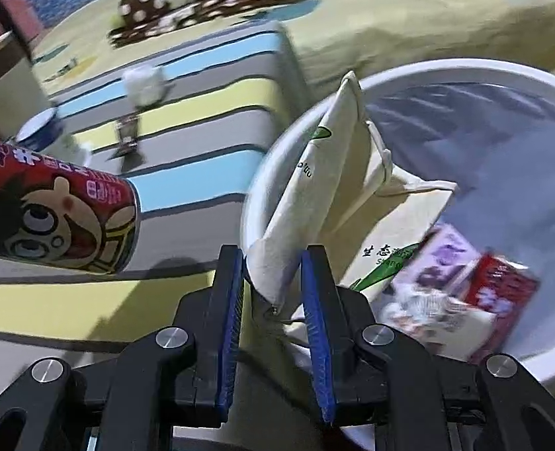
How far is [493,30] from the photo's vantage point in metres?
0.472

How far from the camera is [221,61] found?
40.7cm

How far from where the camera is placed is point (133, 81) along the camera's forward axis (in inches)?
14.67

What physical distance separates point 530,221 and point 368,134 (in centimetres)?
19.8

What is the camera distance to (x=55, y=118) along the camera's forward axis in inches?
13.16

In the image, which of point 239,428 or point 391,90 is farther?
point 391,90

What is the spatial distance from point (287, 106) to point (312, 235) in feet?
0.867

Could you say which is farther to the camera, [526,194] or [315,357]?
[526,194]

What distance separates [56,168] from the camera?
0.159 m

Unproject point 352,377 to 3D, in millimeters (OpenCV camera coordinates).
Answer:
(15, 31, 77)

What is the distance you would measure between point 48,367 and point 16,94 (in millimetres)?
508

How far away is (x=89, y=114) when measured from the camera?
17.25 inches

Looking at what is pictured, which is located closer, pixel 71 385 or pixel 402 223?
pixel 71 385

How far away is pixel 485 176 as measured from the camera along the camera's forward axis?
0.995 ft

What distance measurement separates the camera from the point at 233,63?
0.395 metres

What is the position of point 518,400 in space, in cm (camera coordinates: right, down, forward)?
(4.5, 3.5, 6.2)

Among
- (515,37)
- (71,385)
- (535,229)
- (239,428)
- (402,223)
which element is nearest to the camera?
(71,385)

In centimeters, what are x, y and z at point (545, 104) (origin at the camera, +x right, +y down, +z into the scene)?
(18.8, -7.6, 23.0)

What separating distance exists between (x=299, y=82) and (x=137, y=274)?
0.305m

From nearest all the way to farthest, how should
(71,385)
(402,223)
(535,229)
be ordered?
1. (71,385)
2. (402,223)
3. (535,229)

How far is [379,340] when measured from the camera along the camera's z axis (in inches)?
3.25

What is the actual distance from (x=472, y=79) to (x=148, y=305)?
0.270 meters

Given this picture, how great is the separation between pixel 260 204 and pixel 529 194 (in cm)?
19.9
